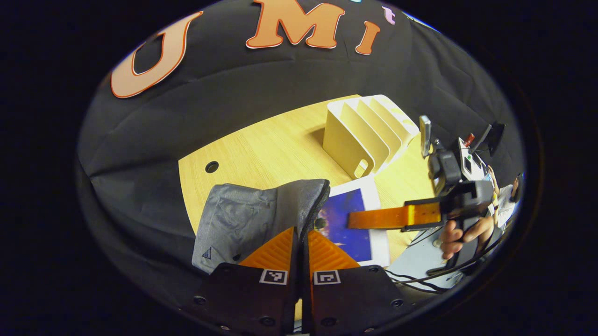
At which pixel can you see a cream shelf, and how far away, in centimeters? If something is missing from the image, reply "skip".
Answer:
364,133, 43 cm
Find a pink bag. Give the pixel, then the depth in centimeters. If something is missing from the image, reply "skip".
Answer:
skip
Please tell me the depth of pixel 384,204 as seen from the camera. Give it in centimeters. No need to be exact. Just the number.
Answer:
41
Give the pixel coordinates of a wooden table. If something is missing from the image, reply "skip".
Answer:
270,149
